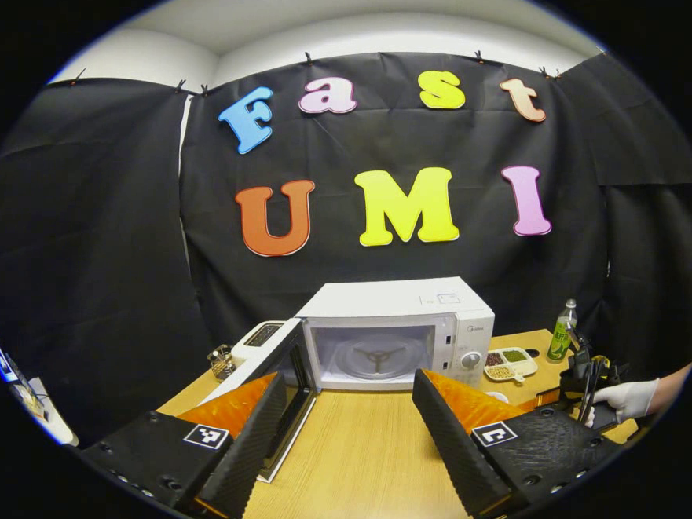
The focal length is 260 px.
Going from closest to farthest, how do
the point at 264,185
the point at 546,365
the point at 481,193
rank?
the point at 546,365 < the point at 481,193 < the point at 264,185

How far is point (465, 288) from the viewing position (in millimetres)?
537

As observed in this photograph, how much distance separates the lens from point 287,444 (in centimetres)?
33.0

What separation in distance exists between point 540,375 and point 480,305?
1.058ft

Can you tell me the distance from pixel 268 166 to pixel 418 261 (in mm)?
665

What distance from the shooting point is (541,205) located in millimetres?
676

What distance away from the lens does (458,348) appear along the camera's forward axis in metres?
0.412

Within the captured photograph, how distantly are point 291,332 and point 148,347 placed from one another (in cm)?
71.8

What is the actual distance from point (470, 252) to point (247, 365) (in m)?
0.760

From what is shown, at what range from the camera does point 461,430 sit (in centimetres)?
7.0

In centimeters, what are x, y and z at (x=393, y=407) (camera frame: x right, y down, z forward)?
(9.9, 36.1, 44.8)

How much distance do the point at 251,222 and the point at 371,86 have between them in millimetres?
749

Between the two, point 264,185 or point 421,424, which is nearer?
point 421,424

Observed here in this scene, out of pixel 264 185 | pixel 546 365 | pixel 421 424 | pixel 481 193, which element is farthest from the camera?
pixel 264 185

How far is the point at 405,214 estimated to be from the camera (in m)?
0.813

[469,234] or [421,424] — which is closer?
[421,424]

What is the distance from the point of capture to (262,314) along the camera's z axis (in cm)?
87.7

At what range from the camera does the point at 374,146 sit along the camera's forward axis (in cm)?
79.6

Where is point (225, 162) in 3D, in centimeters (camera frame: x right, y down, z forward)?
(-47.7, -43.4, 84.0)

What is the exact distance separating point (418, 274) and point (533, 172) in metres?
0.619

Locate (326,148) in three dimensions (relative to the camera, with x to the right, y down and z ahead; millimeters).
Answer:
(-73, -447, 813)

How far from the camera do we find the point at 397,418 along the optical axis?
41.0cm

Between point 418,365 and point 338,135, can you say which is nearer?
point 418,365
